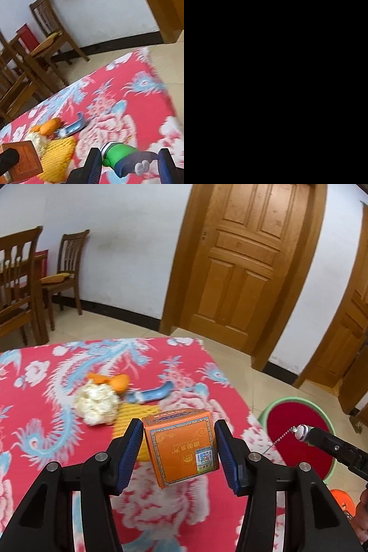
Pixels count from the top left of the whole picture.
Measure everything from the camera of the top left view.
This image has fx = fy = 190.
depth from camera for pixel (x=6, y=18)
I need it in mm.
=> 2573 mm
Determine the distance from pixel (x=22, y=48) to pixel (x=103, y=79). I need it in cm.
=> 119.7 cm
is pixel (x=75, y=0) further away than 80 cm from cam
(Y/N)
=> Y
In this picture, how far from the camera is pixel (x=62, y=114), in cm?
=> 42.7 cm
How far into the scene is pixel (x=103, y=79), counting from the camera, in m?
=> 0.430 m
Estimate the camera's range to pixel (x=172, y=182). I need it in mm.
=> 74 mm
